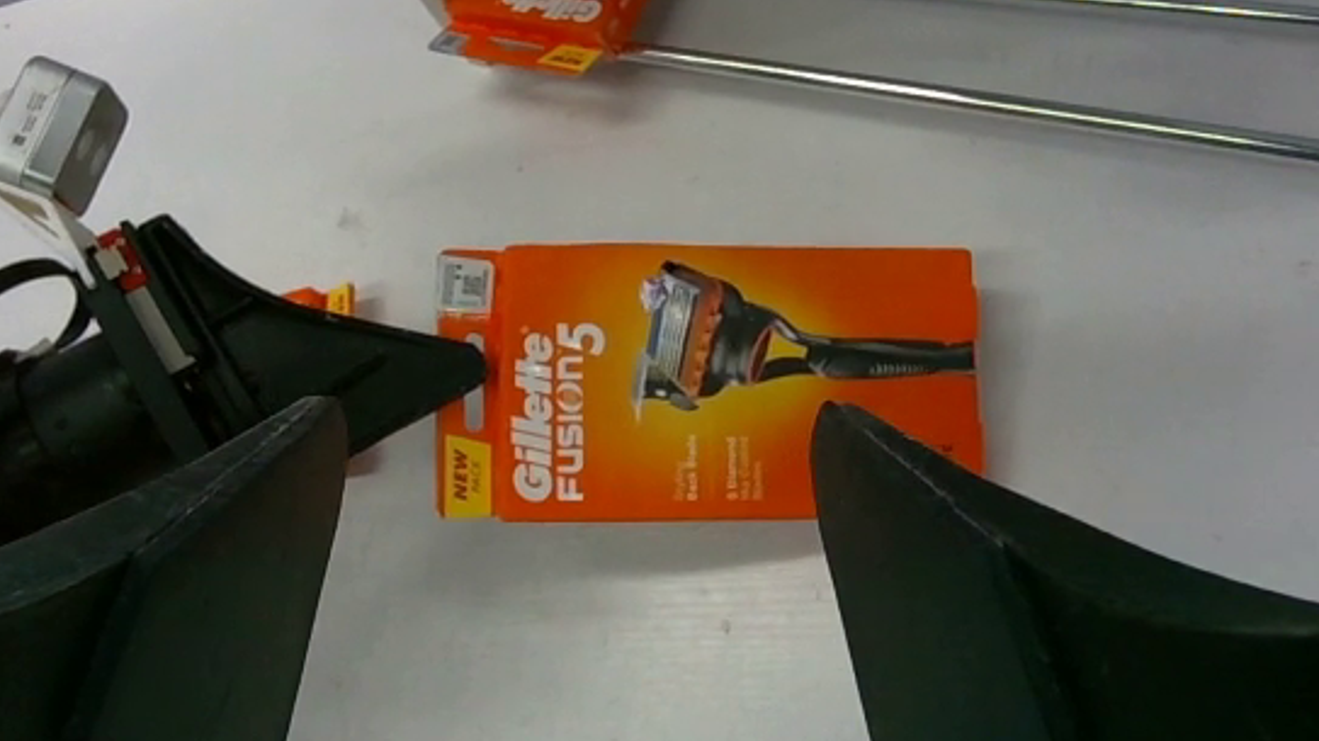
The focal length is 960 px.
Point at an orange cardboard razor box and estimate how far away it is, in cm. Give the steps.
Position in the image: (661, 380)
Edge pixels: (487, 383), (975, 383)
Apparent size = 975 − 487 = 488 px
Real size ≈ 17.8 cm
Depth = focal length × real size / apparent size = 960 × 17.8 / 488 = 35.0 cm
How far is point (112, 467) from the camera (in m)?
0.298
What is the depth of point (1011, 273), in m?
0.394
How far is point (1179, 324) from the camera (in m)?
0.363
